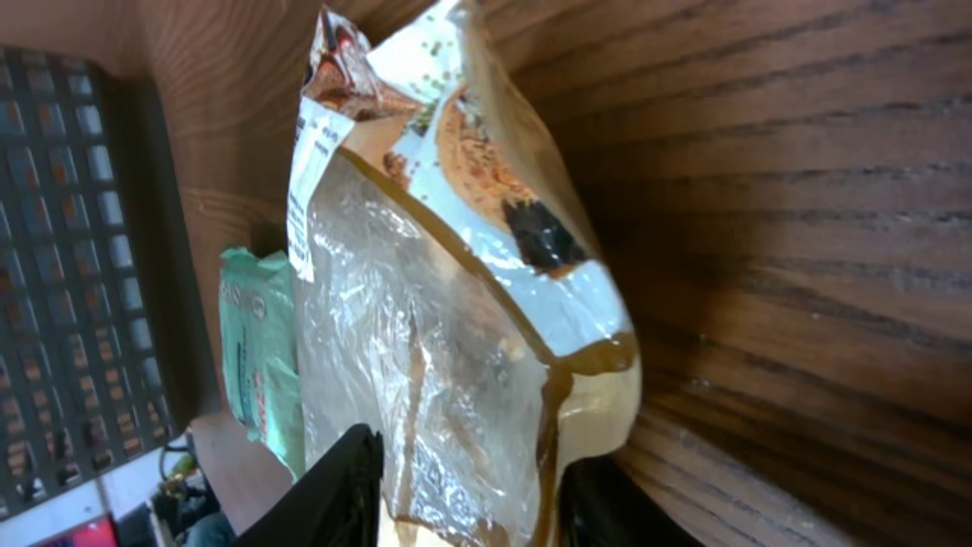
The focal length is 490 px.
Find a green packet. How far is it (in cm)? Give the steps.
Position in the image: (261, 379)
Endpoints: (251, 254), (266, 445)
Apparent span = sqrt((266 - 251)**2 + (445 - 254)**2) = 192 px
Physical span ~ 9.9 cm
Distance from the camera = focal length * physical span / apparent span = 490 * 9.9 / 192 = 25.3 cm
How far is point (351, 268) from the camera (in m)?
0.11
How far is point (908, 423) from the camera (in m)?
0.07
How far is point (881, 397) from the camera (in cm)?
7.2
